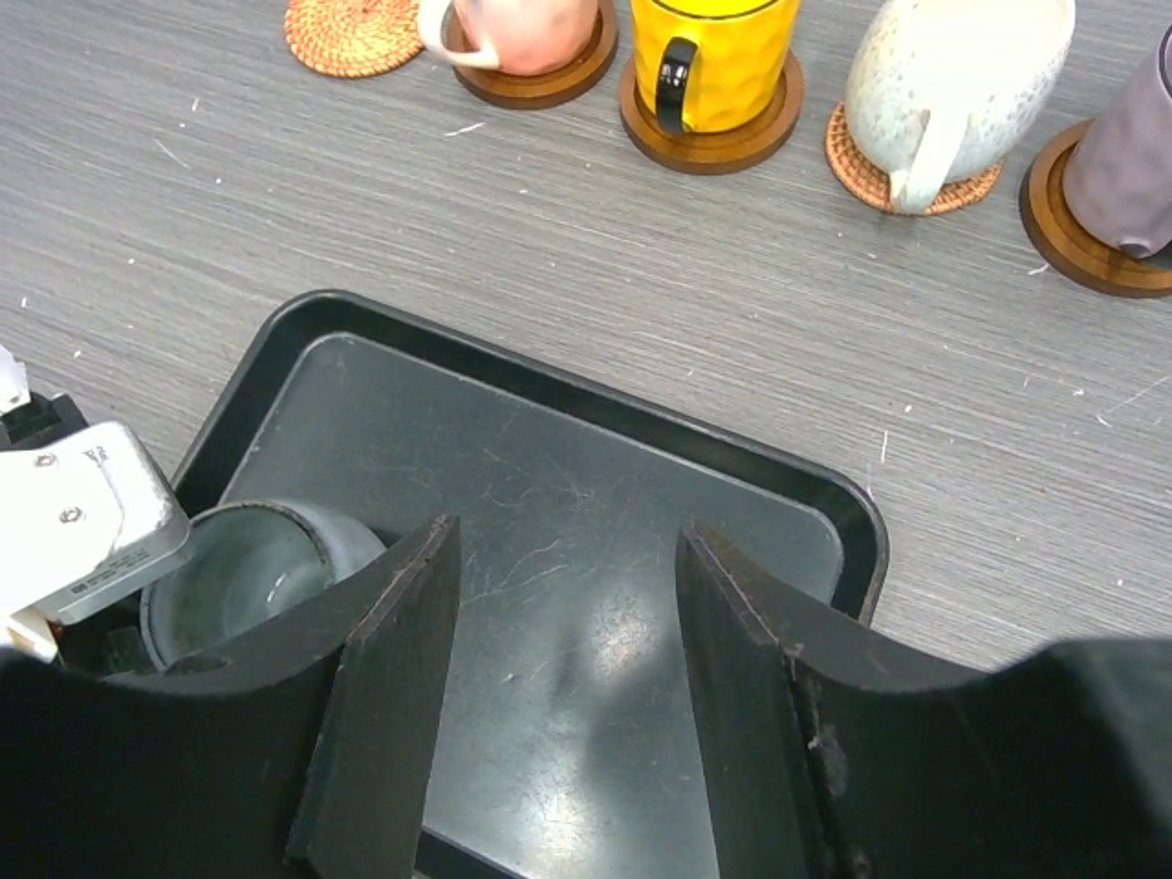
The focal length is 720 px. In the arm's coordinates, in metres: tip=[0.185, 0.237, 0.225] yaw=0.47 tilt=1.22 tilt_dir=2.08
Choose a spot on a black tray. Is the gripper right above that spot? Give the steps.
Black tray: pixel (359, 407)
Spot straight below the gripper: (616, 630)
Error right in the picture ≈ -0.138 m
Error up in the picture ≈ 0.119 m
Picture right, in the arm's axes = (cos(yaw), sin(yaw)) = (cos(0.47), sin(0.47)) = (0.892, 0.453)
Picture up, in the arm's axes = (-sin(yaw), cos(yaw)) = (-0.453, 0.892)
Move = error right * picture right + error up * picture up = -0.138 * (0.892, 0.453) + 0.119 * (-0.453, 0.892) = (-0.177, 0.044) m
New position = tip + move = (0.185, 0.237) + (-0.177, 0.044) = (0.008, 0.281) m
Length of the move = sqrt((-0.177)^2 + 0.044^2) = 0.182 m
Lined up (within 0.02 m)? 0.182 >= 0.02, so no
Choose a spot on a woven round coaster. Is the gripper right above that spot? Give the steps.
Woven round coaster: pixel (865, 182)
Spot straight below the gripper: (616, 630)
Error right in the picture ≈ 0.147 m
Error up in the picture ≈ 0.244 m
Picture right, in the arm's axes = (cos(yaw), sin(yaw)) = (cos(0.47), sin(0.47)) = (0.892, 0.453)
Picture up, in the arm's axes = (-sin(yaw), cos(yaw)) = (-0.453, 0.892)
Move = error right * picture right + error up * picture up = 0.147 * (0.892, 0.453) + 0.244 * (-0.453, 0.892) = (0.021, 0.284) m
New position = tip + move = (0.185, 0.237) + (0.021, 0.284) = (0.206, 0.521) m
Length of the move = sqrt(0.021^2 + 0.284^2) = 0.285 m
Lined up (within 0.02 m)? 0.285 >= 0.02, so no
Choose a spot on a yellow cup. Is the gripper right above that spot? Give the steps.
Yellow cup: pixel (709, 55)
Spot straight below the gripper: (616, 630)
Error right in the picture ≈ 0.057 m
Error up in the picture ≈ 0.271 m
Picture right, in the arm's axes = (cos(yaw), sin(yaw)) = (cos(0.47), sin(0.47)) = (0.892, 0.453)
Picture up, in the arm's axes = (-sin(yaw), cos(yaw)) = (-0.453, 0.892)
Move = error right * picture right + error up * picture up = 0.057 * (0.892, 0.453) + 0.271 * (-0.453, 0.892) = (-0.072, 0.268) m
New position = tip + move = (0.185, 0.237) + (-0.072, 0.268) = (0.113, 0.505) m
Length of the move = sqrt((-0.072)^2 + 0.268^2) = 0.278 m
Lined up (within 0.02 m)? 0.278 >= 0.02, so no
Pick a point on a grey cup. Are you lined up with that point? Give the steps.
Grey cup: pixel (1117, 182)
Spot straight below the gripper: (616, 630)
Error right in the picture ≈ 0.251 m
Error up in the picture ≈ 0.203 m
Picture right, in the arm's axes = (cos(yaw), sin(yaw)) = (cos(0.47), sin(0.47)) = (0.892, 0.453)
Picture up, in the arm's axes = (-sin(yaw), cos(yaw)) = (-0.453, 0.892)
Move = error right * picture right + error up * picture up = 0.251 * (0.892, 0.453) + 0.203 * (-0.453, 0.892) = (0.132, 0.295) m
New position = tip + move = (0.185, 0.237) + (0.132, 0.295) = (0.317, 0.532) m
Length of the move = sqrt(0.132^2 + 0.295^2) = 0.323 m
Lined up (within 0.02 m)? 0.323 >= 0.02, so no
